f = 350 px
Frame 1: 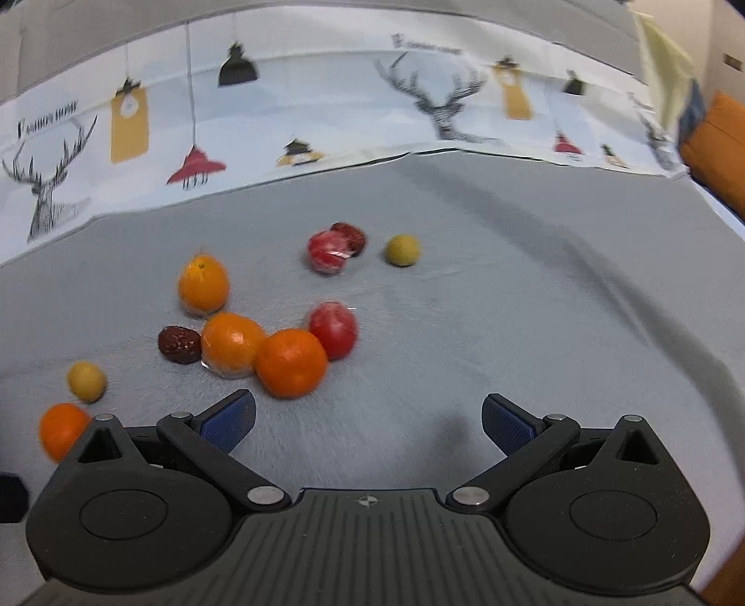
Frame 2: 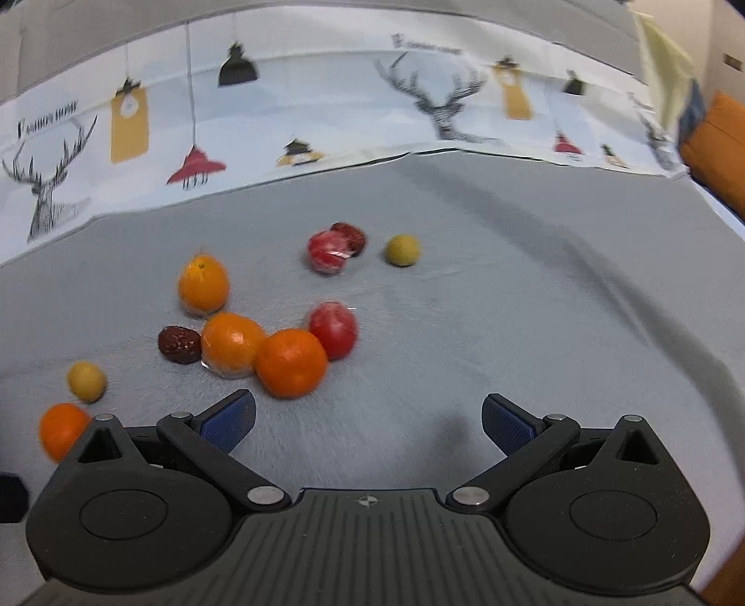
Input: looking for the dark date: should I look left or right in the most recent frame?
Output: Left
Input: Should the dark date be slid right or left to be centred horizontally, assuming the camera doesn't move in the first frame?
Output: Right
